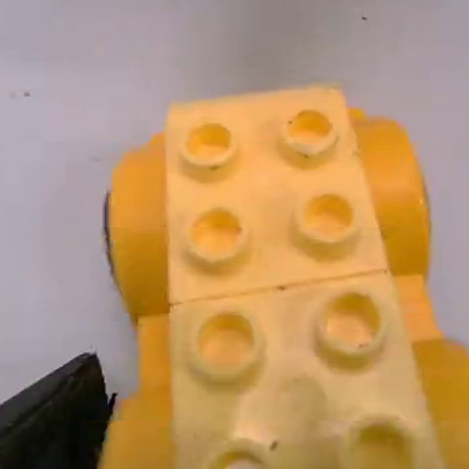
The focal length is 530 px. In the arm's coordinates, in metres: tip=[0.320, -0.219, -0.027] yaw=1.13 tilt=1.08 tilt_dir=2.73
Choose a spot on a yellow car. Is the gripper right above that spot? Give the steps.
Yellow car: pixel (289, 285)
Where the gripper would land: (315, 379)
Offset right in the picture ≈ -0.002 m
Offset up in the picture ≈ 0.004 m
Picture right, in the arm's axes = (cos(yaw), sin(yaw)) = (cos(1.13), sin(1.13)) = (0.427, 0.904)
Picture up, in the arm's axes = (-sin(yaw), cos(yaw)) = (-0.904, 0.427)
Move = offset right * picture right + offset up * picture up = -0.002 * (0.427, 0.904) + 0.004 * (-0.904, 0.427) = (-0.004, 0.000) m
Goal = tip + move = (0.320, -0.219) + (-0.004, 0.000) = (0.316, -0.219) m
Length of the move = sqrt((-0.004)^2 + 0.000^2) = 0.004 m
Lined up (within 0.02 m)? 0.004 < 0.02, so yes
